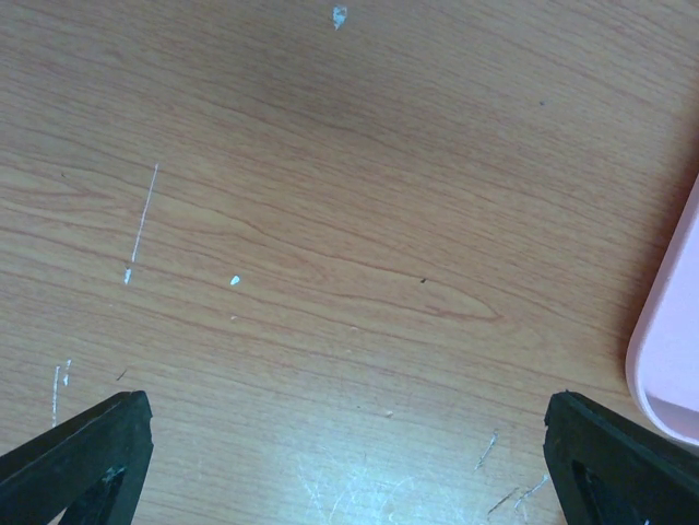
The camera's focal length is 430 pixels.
Q: Tell me how far the end effector's fingertips are from the pink tray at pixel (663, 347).
[A] 24.5 cm
[B] 16.4 cm
[C] 36.6 cm
[D] 10.9 cm
A: [B]
